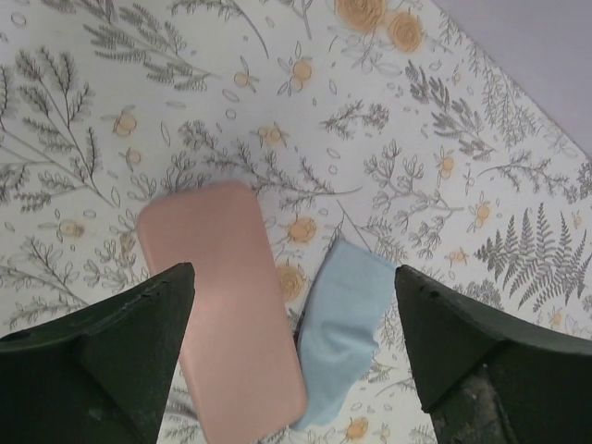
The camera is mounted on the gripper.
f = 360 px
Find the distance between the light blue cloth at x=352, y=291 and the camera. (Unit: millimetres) Approximately 272mm.
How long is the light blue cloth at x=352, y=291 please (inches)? I make the light blue cloth at x=352, y=291 about 5.6in.
